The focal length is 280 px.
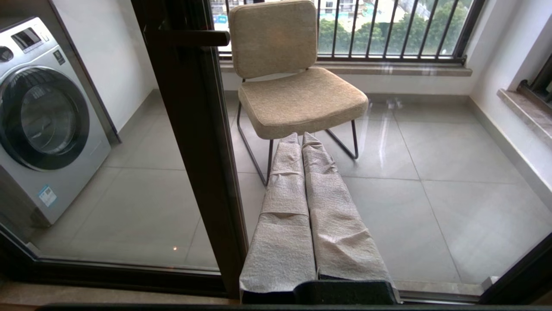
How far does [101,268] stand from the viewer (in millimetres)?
1119

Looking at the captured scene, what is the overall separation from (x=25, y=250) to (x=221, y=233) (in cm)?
93.8

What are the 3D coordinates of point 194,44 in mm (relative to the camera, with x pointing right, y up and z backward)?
(-109, 157, -372)

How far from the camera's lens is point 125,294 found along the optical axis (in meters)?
1.099

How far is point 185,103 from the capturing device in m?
0.487

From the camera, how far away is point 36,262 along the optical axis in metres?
1.145

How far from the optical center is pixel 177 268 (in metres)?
1.107

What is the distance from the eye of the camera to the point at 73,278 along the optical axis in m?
1.142

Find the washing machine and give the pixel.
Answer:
(43,121)

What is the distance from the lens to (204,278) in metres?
1.075

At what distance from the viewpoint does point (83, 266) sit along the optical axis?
1.130 metres

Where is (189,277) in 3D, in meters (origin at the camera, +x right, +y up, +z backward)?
(-0.334, -0.439, -1.082)
